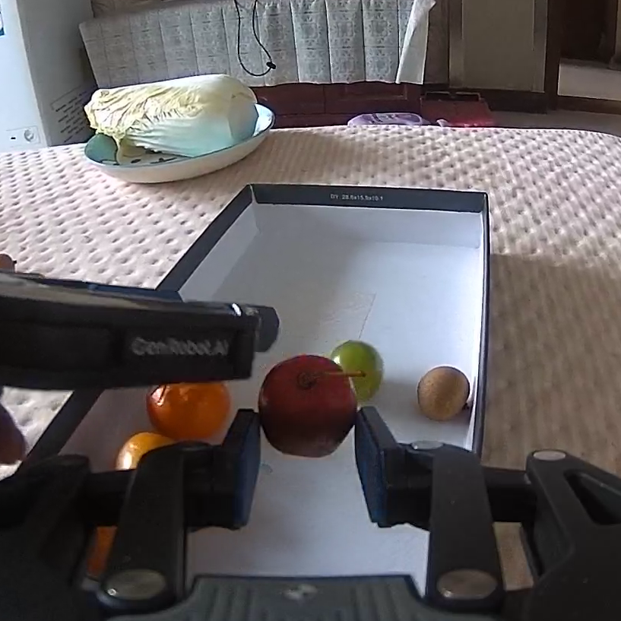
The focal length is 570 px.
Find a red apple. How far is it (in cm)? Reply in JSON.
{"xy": [308, 416], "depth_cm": 13.4}
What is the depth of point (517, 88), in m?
2.025
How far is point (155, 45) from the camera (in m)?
1.773
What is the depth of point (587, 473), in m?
0.080
